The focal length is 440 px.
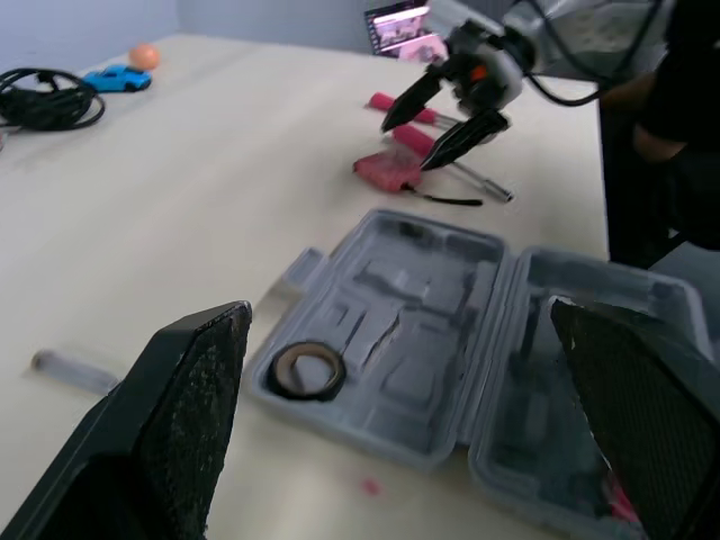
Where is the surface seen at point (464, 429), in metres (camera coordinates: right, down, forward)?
(0.050, 0.078, 0.218)

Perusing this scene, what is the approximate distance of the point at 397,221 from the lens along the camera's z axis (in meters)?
0.361

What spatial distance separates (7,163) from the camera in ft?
1.510

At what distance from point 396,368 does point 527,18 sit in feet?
0.983

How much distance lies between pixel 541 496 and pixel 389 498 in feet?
0.225

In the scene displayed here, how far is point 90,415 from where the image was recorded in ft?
0.197

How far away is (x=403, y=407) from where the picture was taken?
0.768 ft

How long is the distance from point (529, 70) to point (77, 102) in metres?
0.508

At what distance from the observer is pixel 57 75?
547 millimetres

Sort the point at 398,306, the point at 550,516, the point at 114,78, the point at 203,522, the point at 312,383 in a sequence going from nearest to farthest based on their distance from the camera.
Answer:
1. the point at 203,522
2. the point at 550,516
3. the point at 312,383
4. the point at 398,306
5. the point at 114,78

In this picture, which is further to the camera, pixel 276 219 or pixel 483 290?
pixel 276 219

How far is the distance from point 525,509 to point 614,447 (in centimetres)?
14.4

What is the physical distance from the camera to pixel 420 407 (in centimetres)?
23.4

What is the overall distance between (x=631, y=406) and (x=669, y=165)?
0.948 metres

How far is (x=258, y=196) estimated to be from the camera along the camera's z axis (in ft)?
1.335

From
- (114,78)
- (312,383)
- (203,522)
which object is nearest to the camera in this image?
(203,522)

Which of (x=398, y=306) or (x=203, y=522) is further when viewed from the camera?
(x=398, y=306)

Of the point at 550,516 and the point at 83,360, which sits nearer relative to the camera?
the point at 550,516

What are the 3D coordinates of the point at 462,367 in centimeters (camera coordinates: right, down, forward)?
(5.7, 5.5, 25.2)

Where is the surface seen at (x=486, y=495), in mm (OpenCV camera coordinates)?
(57, 103, 202)

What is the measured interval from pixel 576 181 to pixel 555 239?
0.108 meters

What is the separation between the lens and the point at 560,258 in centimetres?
32.7

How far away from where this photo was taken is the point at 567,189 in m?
0.420
